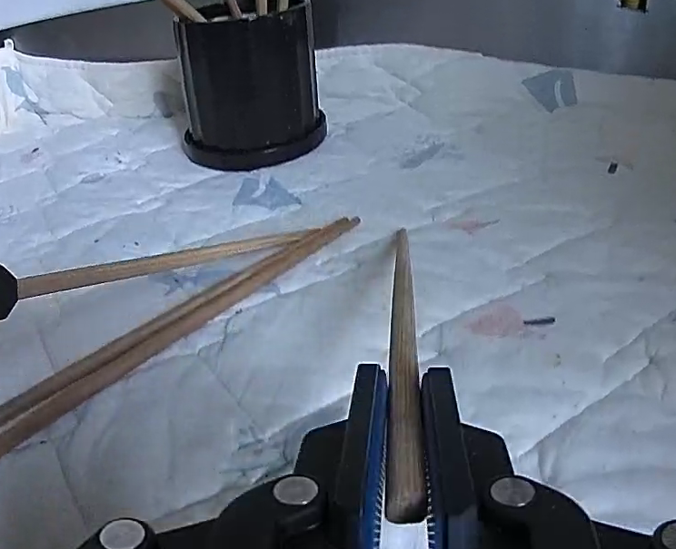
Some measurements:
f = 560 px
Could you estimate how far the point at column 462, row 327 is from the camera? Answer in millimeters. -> About 243 mm.
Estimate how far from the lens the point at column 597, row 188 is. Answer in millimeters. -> About 333 mm.
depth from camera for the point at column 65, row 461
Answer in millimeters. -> About 197 mm.
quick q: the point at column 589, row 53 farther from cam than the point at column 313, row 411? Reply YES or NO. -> YES.
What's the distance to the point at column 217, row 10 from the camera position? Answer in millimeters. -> About 413 mm.
